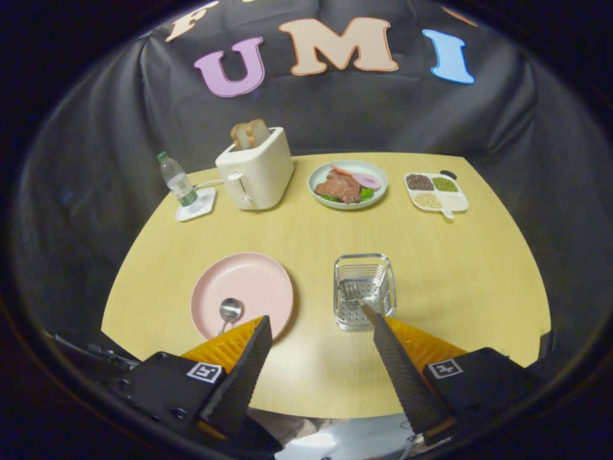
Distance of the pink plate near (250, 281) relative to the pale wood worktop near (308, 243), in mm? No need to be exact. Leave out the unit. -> 147
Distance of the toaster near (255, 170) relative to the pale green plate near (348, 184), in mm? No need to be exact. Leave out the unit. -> 217
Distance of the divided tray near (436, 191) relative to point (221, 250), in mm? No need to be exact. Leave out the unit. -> 549
